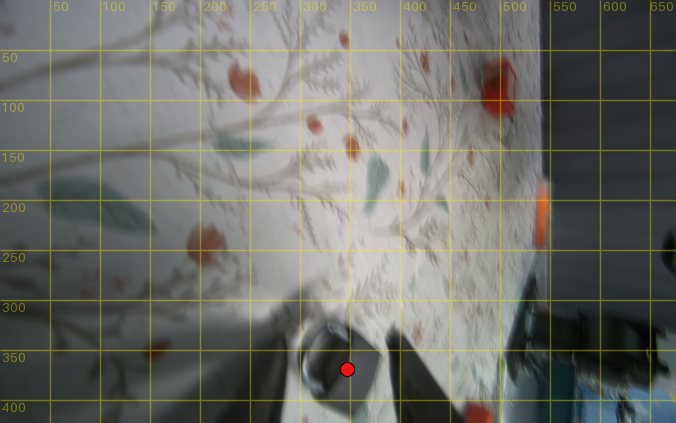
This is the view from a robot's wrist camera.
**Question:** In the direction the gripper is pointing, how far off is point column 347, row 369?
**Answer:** Roughly 0.005 metres ahead of the tips.

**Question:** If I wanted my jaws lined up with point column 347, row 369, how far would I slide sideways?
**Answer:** About 0.006 metres right.

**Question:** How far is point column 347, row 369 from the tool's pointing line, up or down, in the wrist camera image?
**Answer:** Move 0.021 metres down.

